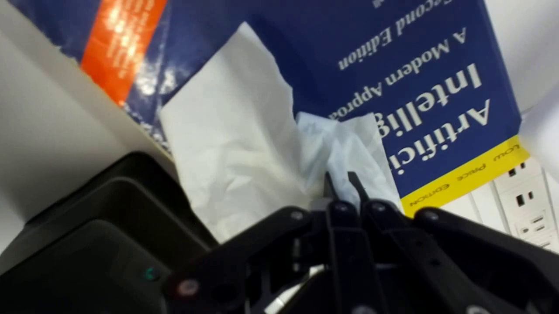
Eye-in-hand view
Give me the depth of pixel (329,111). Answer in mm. 180
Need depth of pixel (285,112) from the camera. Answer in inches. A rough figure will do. 7
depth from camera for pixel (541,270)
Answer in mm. 92
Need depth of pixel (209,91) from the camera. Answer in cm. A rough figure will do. 16
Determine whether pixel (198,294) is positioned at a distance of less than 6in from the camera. yes
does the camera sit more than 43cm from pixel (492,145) no
